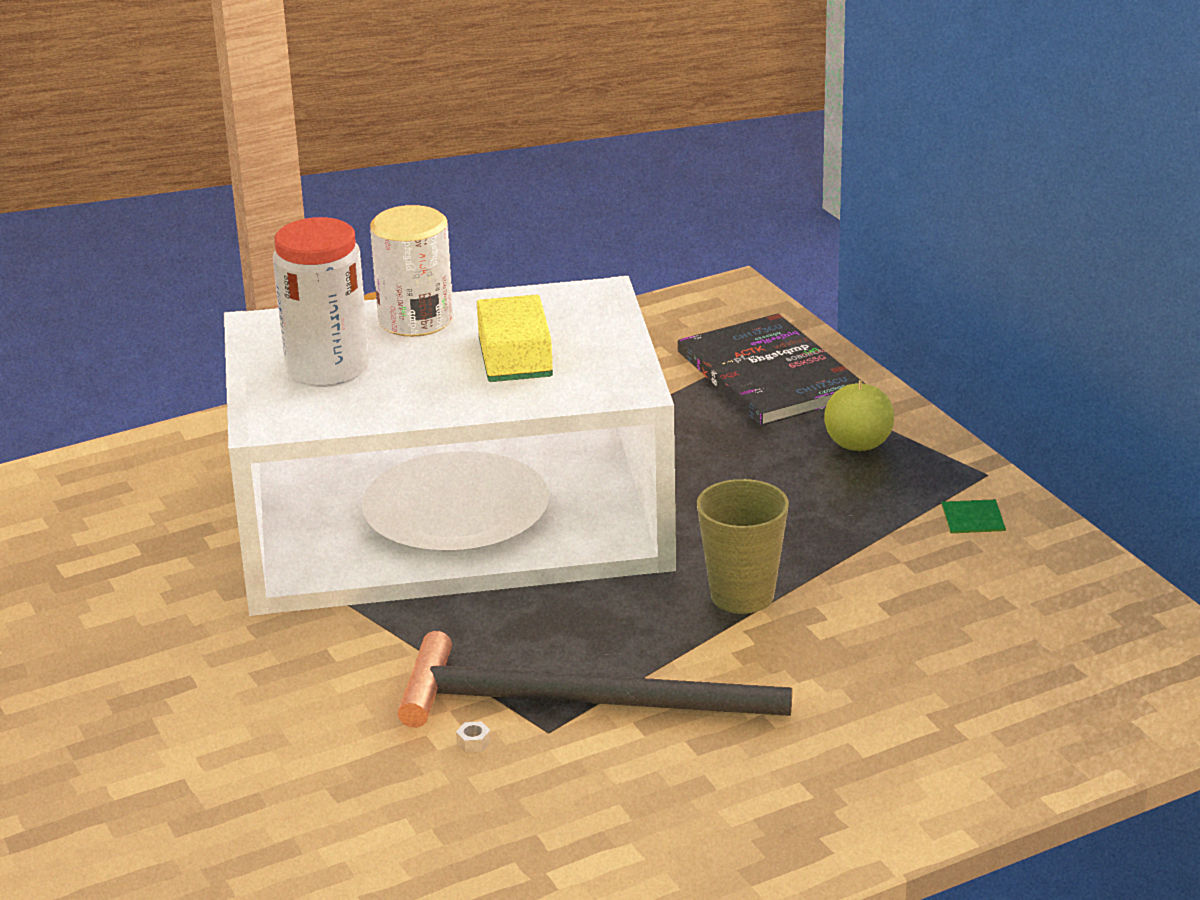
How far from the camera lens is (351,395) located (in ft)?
7.53

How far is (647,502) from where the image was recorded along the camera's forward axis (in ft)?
7.80

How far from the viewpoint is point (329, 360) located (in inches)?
90.14

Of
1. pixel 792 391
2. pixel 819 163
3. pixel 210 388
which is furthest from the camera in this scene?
pixel 819 163

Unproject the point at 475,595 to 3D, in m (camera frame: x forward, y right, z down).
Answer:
(2.328, -0.118, 0.138)

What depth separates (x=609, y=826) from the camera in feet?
6.66

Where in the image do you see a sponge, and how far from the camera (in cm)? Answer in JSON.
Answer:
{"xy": [514, 338], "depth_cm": 229.5}

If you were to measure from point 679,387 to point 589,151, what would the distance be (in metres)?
2.89

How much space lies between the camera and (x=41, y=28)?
5.12 metres

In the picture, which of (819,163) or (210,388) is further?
(819,163)

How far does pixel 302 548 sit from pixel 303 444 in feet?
0.59

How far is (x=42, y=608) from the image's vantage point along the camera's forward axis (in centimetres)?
233.2

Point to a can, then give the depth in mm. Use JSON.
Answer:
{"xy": [412, 270], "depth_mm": 2350}

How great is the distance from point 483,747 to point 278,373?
0.44 m

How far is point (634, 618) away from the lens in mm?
2287

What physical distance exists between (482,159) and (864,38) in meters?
2.73

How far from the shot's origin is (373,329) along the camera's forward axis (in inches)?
94.76

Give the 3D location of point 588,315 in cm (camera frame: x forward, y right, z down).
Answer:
(242.0, -1.1, -13.3)

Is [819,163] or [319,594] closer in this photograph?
[319,594]
